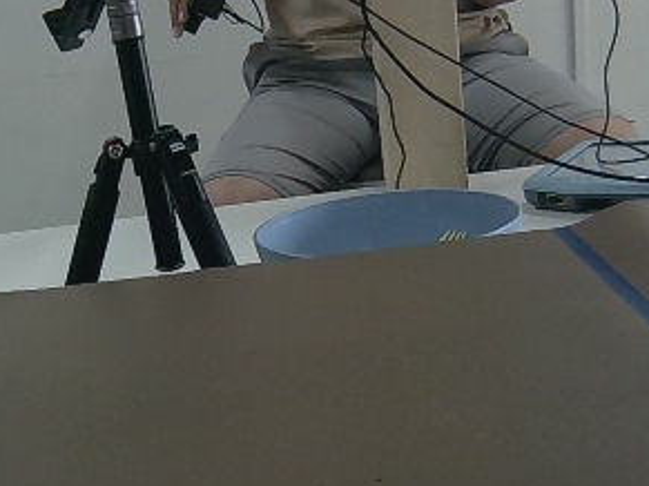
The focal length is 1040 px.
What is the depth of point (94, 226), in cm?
75.0
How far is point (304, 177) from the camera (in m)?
1.469
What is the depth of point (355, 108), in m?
1.590
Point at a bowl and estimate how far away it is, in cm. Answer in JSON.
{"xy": [398, 217], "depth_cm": 85.4}
